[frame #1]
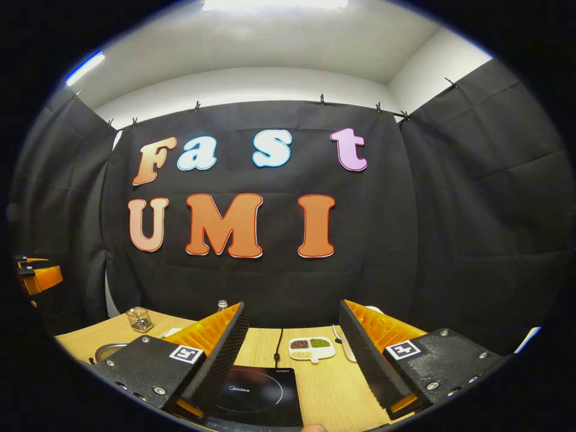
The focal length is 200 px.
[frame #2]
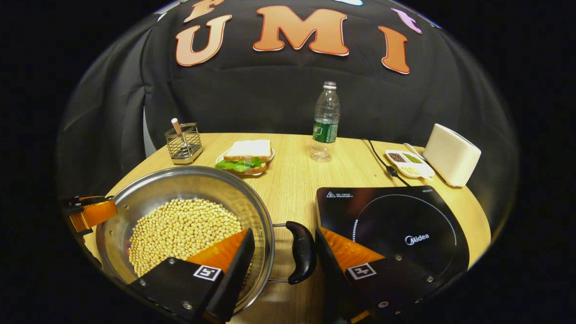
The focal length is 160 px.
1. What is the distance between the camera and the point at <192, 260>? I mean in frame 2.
Looks like 0.071 m.
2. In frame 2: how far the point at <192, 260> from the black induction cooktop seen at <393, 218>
Best guess: 0.233 m.
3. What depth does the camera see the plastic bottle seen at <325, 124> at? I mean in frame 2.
0.338 m or so.
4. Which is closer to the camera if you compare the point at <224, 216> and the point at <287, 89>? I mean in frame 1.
The point at <224, 216> is nearer the lens.
